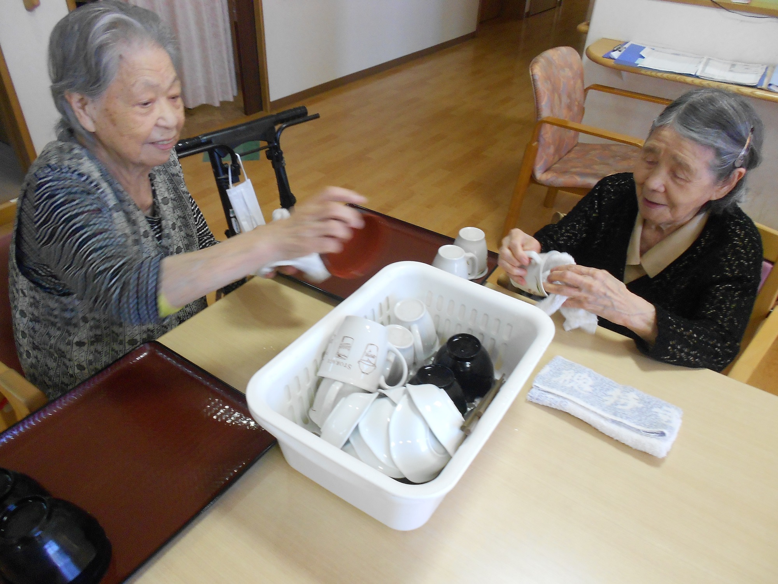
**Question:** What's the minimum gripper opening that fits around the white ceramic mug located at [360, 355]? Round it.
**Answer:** 9 centimetres

